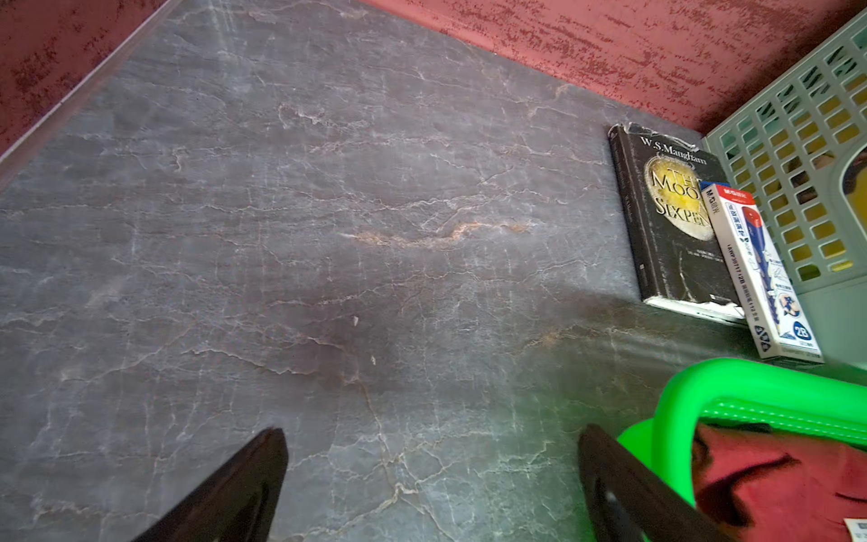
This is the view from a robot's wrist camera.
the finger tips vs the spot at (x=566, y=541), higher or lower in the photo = Higher
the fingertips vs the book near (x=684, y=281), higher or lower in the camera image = Lower
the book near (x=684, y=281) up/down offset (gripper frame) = Down: 0.053 m
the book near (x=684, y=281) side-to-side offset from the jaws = Right: 0.243 m
